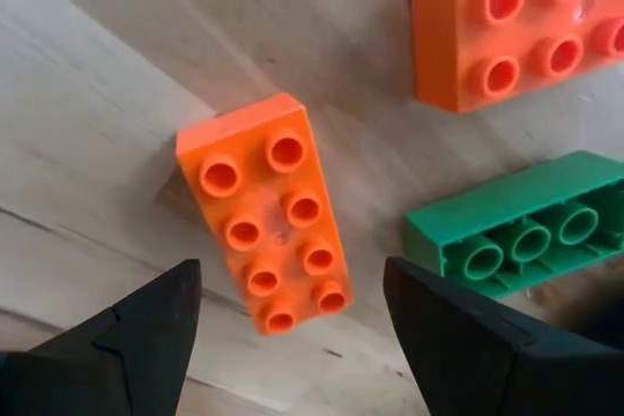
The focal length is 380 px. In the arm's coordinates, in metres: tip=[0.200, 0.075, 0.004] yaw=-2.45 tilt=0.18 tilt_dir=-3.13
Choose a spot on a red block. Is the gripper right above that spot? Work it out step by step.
Red block: pixel (266, 214)
Spot straight below the gripper: (297, 273)
Error right in the image ≈ -0.010 m
Error up in the image ≈ 0.023 m
Image right, in the arm's axes = (cos(yaw), sin(yaw)) = (cos(-2.45), sin(-2.45)) = (-0.770, -0.638)
Image up, in the arm's axes = (-sin(yaw), cos(yaw)) = (0.638, -0.770)
Move = error right · image right + error up · image up = -0.010 · (-0.770, -0.638) + 0.023 · (0.638, -0.770) = (0.022, -0.011) m
New position = tip + move = (0.200, 0.075) + (0.022, -0.011) = (0.222, 0.064) m
Length of the move = √(0.022² + (-0.011)²) = 0.025 m
Lined up (within 0.02 m)? 0.025 ≥ 0.02, so no
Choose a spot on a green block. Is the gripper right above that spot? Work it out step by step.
Green block: pixel (520, 225)
Spot straight below the gripper: (297, 273)
Error right in the image ≈ 0.069 m
Error up in the image ≈ 0.011 m
Image right, in the arm's axes = (cos(yaw), sin(yaw)) = (cos(-2.45), sin(-2.45)) = (-0.770, -0.638)
Image up, in the arm's axes = (-sin(yaw), cos(yaw)) = (0.638, -0.770)
Move = error right · image right + error up · image up = 0.069 · (-0.770, -0.638) + 0.011 · (0.638, -0.770) = (-0.046, -0.052) m
New position = tip + move = (0.200, 0.075) + (-0.046, -0.052) = (0.154, 0.023) m
Length of the move = √((-0.046)² + (-0.052)²) = 0.069 m
Lined up (within 0.02 m)? 0.069 ≥ 0.02, so no
